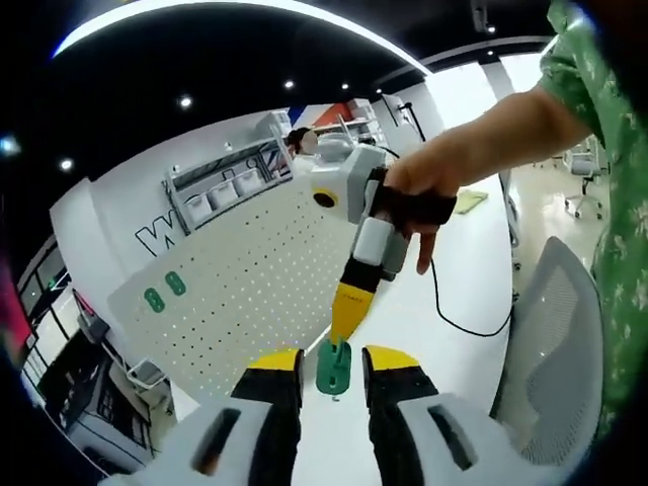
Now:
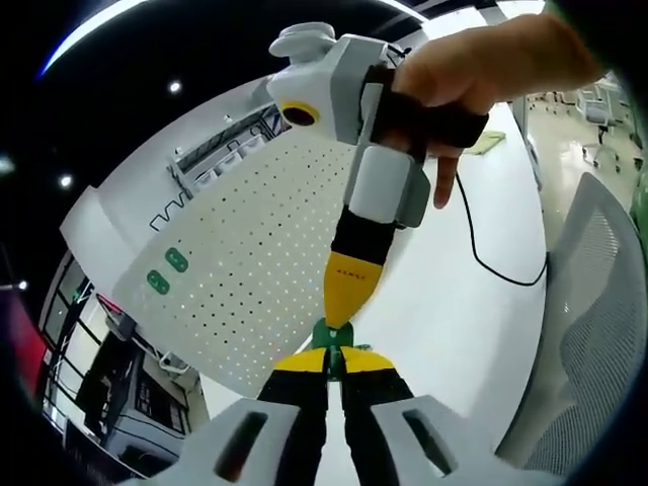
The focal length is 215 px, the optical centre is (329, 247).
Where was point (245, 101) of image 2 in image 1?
[247, 132]
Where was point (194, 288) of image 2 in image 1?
[188, 310]
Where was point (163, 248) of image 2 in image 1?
[164, 270]
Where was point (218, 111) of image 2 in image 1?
[220, 137]
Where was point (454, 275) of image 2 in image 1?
[423, 325]
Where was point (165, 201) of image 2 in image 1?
[154, 215]
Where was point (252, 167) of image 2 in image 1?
[253, 211]
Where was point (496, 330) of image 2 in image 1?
[458, 373]
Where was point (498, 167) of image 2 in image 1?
[476, 226]
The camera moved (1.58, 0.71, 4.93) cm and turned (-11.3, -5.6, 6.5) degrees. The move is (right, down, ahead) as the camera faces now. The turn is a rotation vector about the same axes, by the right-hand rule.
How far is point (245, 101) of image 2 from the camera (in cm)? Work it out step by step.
Same point in image 1: (247, 132)
Lens distortion: too large to triangulate
Estimated depth ≈ 247.6 cm
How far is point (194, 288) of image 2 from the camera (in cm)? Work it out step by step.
Same point in image 1: (188, 310)
Lens distortion: too large to triangulate
Estimated depth ≈ 30.5 cm
